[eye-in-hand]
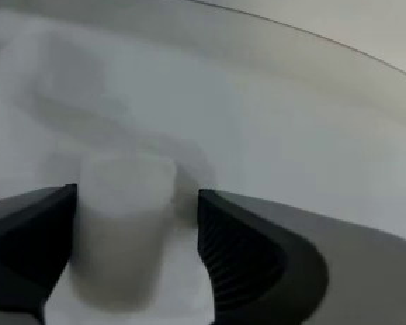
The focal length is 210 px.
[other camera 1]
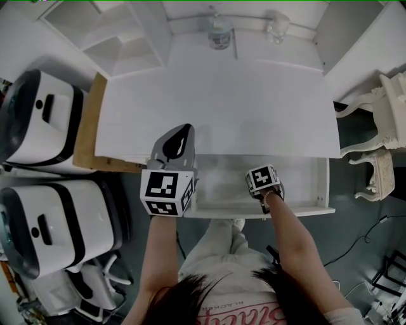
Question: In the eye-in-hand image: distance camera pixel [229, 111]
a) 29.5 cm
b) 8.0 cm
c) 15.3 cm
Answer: c

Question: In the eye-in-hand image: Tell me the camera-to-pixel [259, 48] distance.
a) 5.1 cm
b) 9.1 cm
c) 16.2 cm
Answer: c

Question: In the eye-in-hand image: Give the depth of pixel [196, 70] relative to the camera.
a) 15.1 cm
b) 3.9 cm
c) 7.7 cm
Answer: a

